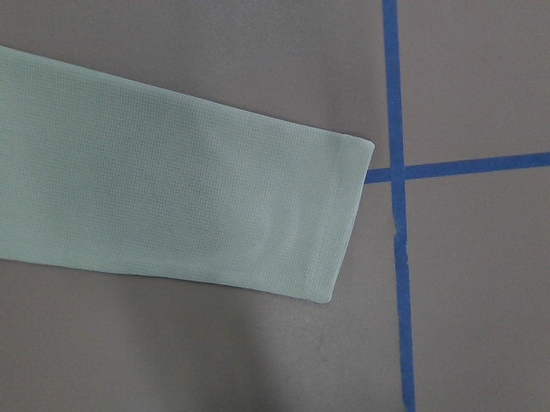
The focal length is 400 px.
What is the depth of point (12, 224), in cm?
29.0
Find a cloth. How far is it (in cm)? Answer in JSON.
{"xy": [132, 178], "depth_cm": 28.6}
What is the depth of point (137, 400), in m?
0.31
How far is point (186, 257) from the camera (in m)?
0.30
